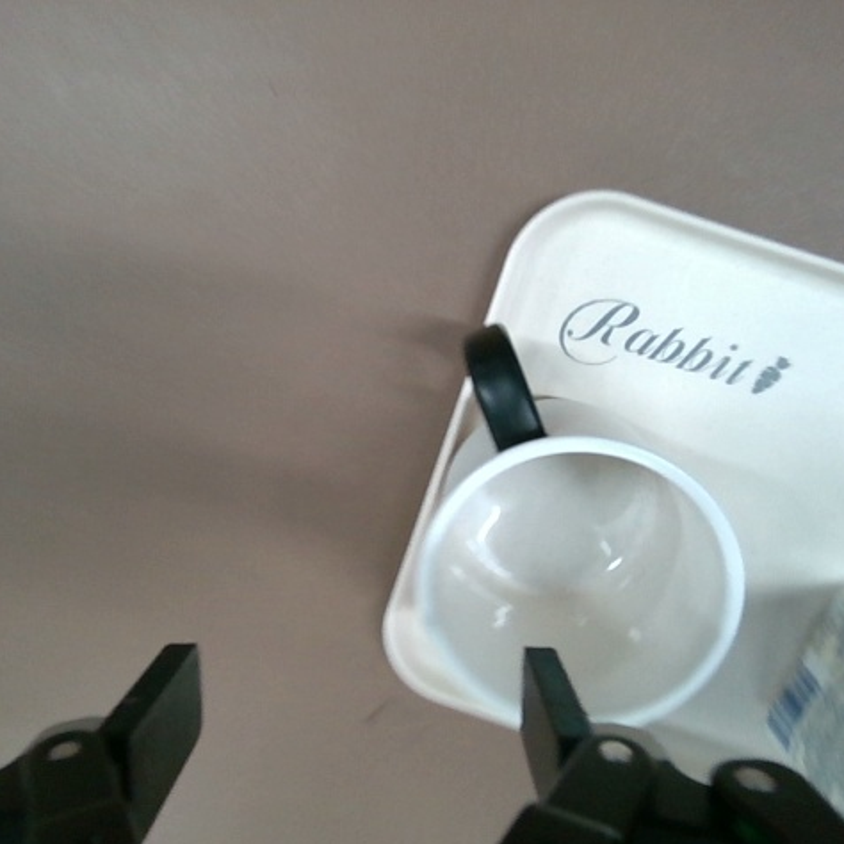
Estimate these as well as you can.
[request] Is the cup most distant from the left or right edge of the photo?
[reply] Left.
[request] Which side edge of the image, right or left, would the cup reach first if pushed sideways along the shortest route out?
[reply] Right.
